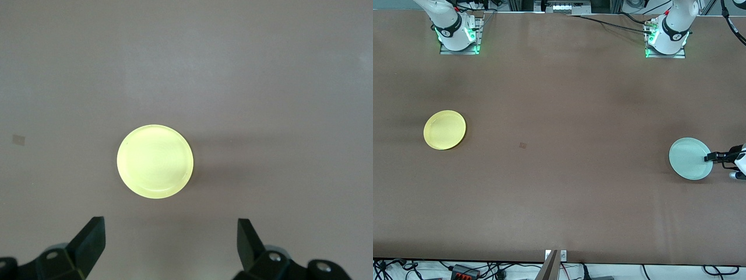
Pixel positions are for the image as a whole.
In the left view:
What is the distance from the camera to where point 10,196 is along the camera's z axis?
23.05 inches

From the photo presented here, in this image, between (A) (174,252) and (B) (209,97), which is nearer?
(B) (209,97)

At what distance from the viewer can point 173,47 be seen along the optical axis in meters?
0.519

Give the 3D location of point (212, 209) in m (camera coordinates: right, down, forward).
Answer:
(0.063, 0.178, 0.584)

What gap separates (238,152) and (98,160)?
35.3cm

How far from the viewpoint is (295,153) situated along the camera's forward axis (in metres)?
0.556

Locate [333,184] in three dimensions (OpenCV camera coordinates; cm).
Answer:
(36.8, 10.9, 56.7)

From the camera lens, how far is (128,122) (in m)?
0.550

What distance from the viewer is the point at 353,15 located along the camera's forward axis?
502mm

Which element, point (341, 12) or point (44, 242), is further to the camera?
point (44, 242)

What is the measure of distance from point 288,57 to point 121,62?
0.390 m

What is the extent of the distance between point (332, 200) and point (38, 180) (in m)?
0.757

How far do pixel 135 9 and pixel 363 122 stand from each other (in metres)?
0.604

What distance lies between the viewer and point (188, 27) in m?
0.511

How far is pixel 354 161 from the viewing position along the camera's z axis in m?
0.558

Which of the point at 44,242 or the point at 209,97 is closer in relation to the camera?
the point at 209,97

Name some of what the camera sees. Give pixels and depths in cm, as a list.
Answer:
- yellow plate [154,161]: 56.1 cm

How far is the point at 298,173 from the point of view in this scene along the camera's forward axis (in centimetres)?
56.4
